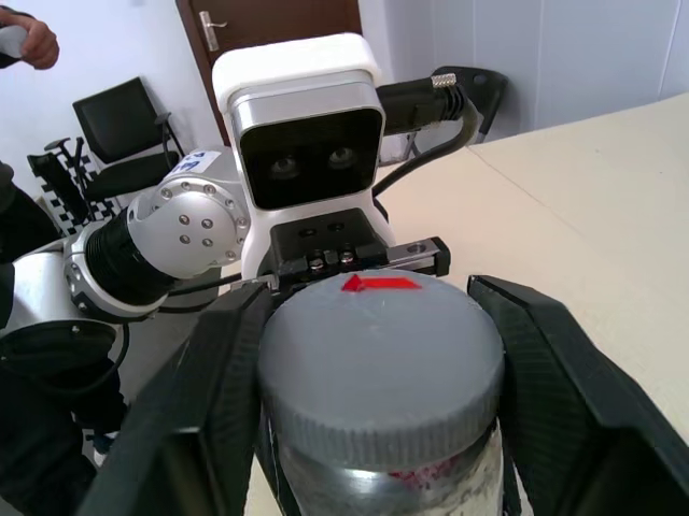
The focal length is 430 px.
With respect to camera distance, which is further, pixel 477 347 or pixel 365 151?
pixel 365 151

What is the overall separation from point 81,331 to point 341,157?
229 millimetres

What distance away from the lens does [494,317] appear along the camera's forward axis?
8.6 centimetres

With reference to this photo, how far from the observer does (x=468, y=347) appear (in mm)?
76

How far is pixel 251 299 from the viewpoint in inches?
3.29

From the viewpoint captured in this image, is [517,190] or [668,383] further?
[517,190]

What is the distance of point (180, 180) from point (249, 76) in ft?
0.38

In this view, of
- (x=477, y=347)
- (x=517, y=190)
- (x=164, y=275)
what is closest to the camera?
(x=477, y=347)

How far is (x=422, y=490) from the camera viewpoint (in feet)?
0.23

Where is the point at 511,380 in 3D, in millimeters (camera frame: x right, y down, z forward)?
(32, 22, 77)

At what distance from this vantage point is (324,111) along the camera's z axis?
116mm

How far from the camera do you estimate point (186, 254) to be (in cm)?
24.1

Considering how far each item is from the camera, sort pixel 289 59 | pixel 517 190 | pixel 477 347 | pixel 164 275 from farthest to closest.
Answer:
1. pixel 517 190
2. pixel 164 275
3. pixel 289 59
4. pixel 477 347

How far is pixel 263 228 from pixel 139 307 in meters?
0.16

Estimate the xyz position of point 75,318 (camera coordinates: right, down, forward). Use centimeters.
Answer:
(-16.4, 3.8, 26.4)

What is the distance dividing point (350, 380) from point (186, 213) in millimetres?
180

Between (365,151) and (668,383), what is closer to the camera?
(365,151)

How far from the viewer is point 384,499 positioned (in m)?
0.07

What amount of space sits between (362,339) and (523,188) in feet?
1.80

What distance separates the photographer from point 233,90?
118 millimetres

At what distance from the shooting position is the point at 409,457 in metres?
0.07

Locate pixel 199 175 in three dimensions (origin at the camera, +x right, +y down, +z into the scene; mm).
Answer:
(-72, -43, 221)

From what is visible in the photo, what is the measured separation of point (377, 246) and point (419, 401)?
8.5cm
